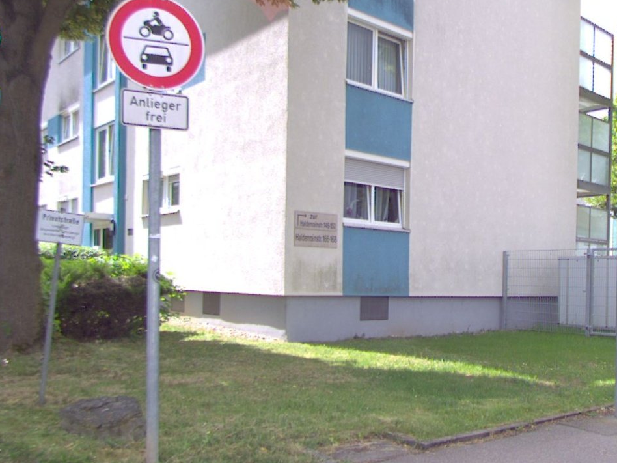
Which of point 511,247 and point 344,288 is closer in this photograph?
point 344,288

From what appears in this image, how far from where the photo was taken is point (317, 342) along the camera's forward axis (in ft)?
37.1

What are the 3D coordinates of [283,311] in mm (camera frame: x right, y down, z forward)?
(-427, 1407, 11823)

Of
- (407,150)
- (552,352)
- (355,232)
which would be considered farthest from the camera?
(407,150)

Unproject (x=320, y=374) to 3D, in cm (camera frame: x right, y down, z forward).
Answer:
(17, 177, 826)

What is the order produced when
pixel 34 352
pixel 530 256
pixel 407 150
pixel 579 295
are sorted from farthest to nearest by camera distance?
pixel 530 256, pixel 579 295, pixel 407 150, pixel 34 352

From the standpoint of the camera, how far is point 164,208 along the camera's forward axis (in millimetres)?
16228

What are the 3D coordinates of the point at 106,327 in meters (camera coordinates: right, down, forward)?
(-3.37, 1.58, 11.50)

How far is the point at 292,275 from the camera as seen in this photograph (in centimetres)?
1172

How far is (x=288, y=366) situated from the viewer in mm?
8832

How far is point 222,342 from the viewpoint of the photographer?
10846mm

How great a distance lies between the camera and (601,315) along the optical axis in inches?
555

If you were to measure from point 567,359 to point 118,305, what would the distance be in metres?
7.30

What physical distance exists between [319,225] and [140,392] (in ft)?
18.6

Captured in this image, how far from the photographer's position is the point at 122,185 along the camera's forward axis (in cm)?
1791

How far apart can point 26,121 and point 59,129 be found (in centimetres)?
1511

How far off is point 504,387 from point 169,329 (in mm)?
7292

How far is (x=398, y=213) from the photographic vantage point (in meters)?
13.8

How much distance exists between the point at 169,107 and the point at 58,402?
11.5 feet

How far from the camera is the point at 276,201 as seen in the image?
39.3 feet

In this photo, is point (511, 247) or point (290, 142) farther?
point (511, 247)

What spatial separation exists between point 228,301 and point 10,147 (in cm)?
570

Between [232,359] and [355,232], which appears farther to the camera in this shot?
[355,232]
